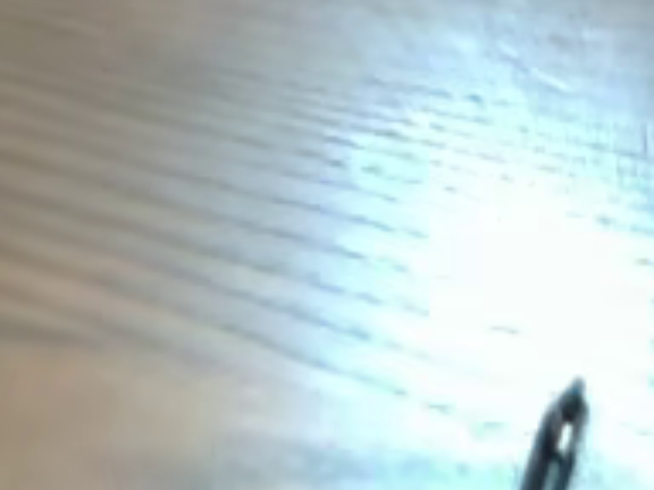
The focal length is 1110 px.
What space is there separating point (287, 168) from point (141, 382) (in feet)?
0.216

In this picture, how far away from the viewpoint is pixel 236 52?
0.201 m

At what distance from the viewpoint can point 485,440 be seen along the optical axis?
220mm

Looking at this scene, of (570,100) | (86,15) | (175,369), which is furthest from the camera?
(175,369)

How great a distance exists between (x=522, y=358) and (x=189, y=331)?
70mm

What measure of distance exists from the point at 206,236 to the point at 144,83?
0.033 m

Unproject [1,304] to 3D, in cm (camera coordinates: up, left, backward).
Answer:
(-1.3, 7.3, -24.9)

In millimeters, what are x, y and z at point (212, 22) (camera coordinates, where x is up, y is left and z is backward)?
(41, 21, -200)

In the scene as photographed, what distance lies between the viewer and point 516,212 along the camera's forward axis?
0.646 ft

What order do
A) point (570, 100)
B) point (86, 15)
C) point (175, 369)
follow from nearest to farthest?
point (570, 100)
point (86, 15)
point (175, 369)

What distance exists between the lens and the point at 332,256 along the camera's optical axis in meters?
0.214

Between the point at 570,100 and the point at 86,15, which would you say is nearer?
the point at 570,100

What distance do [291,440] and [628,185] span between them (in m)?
0.092

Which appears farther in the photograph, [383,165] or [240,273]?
[240,273]

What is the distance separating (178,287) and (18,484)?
0.079 metres

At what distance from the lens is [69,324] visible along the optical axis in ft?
0.802

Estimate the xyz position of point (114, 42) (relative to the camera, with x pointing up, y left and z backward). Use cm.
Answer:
(3.9, 4.1, -20.9)

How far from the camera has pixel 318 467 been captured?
23.8cm

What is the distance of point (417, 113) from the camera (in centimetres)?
19.5

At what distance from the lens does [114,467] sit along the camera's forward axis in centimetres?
25.9

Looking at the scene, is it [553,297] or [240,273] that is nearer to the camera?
[553,297]

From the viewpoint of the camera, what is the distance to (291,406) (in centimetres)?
23.3
